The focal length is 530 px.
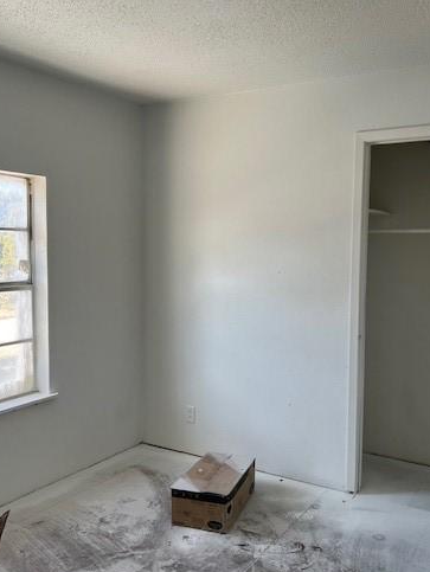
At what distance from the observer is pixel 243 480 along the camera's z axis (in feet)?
10.1

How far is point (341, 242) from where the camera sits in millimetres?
3256

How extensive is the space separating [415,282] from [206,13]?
2.32 meters

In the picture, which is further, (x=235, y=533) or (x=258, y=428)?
(x=258, y=428)

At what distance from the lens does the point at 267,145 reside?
11.4 feet

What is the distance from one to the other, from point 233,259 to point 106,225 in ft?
3.06

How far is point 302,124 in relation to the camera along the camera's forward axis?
11.0ft

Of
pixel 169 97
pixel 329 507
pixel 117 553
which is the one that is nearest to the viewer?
pixel 117 553

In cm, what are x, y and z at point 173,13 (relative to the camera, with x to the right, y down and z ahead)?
(-18, -121, 235)

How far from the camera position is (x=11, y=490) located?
3.17 metres

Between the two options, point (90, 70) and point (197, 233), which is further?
point (197, 233)

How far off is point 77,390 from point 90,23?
226 cm

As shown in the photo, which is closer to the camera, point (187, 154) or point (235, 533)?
point (235, 533)

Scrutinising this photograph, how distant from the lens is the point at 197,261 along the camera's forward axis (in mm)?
3849

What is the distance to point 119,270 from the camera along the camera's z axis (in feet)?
12.7

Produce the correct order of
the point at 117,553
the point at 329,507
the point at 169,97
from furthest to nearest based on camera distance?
the point at 169,97, the point at 329,507, the point at 117,553

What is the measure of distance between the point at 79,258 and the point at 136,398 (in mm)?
1230

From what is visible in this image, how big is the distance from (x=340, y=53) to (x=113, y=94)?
64.0 inches

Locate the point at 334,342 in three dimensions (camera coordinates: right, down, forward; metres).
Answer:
(0.75, 0.36, 3.31)

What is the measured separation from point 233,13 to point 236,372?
2.28 metres

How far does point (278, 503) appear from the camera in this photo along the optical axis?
3153 mm

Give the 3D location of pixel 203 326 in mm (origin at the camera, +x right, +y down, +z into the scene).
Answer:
(-85, 293, 3849)

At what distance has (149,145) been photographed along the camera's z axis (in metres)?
3.99
